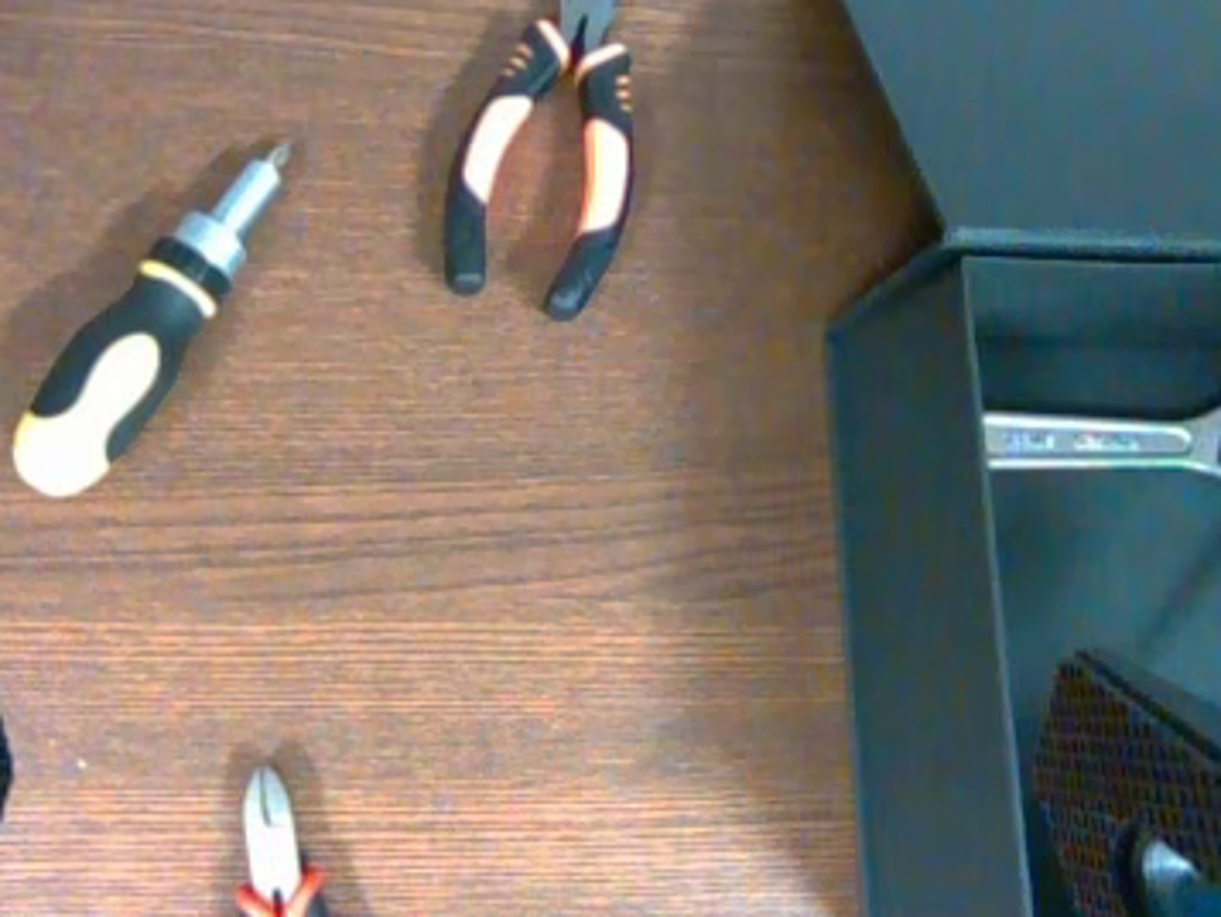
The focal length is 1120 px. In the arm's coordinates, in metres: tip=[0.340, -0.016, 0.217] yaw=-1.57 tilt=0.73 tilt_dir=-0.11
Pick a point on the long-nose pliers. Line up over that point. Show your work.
Long-nose pliers: pixel (562, 49)
Going straight down, the gripper lands at: (442, 659)
Error right in the image ≈ 0.032 m
Error up in the image ≈ 0.183 m
Image right, in the arm's axes = (cos(yaw), sin(yaw)) = (cos(-1.57), sin(-1.57)) = (0.001, -1.000)
Image up, in the arm's axes = (-sin(yaw), cos(yaw)) = (1.000, 0.001)
Move = error right × image right + error up × image up = 0.032 × (0.001, -1.000) + 0.183 × (1.000, 0.001) = (0.183, -0.032) m
New position = tip + move = (0.340, -0.016) + (0.183, -0.032) = (0.523, -0.048) m
Distance to move = √(0.183² + (-0.032)²) = 0.186 m
Lined up already (within 0.02 m)? 0.186 ≥ 0.02, so no
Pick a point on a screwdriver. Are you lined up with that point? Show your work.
Screwdriver: pixel (111, 374)
Going straight down, the gripper lands at: (442, 659)
Error right in the image ≈ -0.090 m
Error up in the image ≈ 0.072 m
Image right, in the arm's axes = (cos(yaw), sin(yaw)) = (cos(-1.57), sin(-1.57)) = (0.001, -1.000)
Image up, in the arm's axes = (-sin(yaw), cos(yaw)) = (1.000, 0.001)
Move = error right × image right + error up × image up = -0.090 × (0.001, -1.000) + 0.072 × (1.000, 0.001) = (0.072, 0.090) m
New position = tip + move = (0.340, -0.016) + (0.072, 0.090) = (0.412, 0.074) m
Distance to move = √(0.072² + 0.090²) = 0.115 m
Lined up (within 0.02 m)? 0.115 ≥ 0.02, so no
